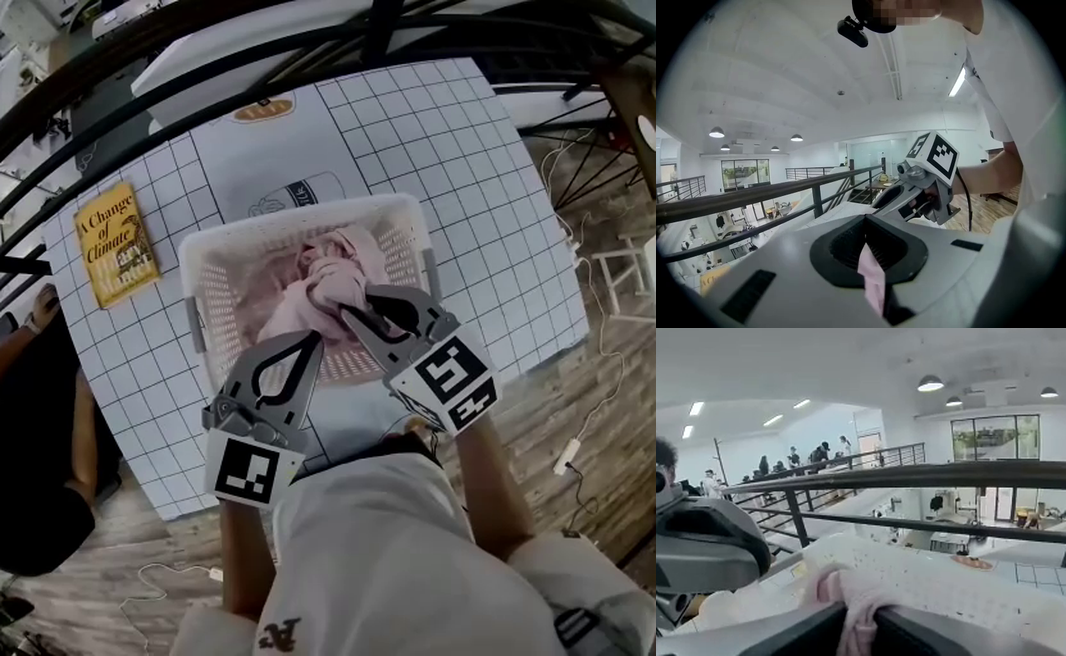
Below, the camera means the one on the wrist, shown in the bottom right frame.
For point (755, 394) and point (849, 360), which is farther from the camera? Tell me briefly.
Farther: point (849, 360)

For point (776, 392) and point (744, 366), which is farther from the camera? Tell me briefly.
Farther: point (776, 392)

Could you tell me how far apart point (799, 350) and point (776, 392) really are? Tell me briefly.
Around 0.81 metres, point to point.

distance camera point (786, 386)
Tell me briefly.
Looks like 2.78 metres.

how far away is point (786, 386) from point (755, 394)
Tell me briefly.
Approximately 0.53 metres.

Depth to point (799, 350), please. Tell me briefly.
Point (799, 350) sits about 2.66 metres away.

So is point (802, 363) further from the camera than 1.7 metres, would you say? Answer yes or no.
yes

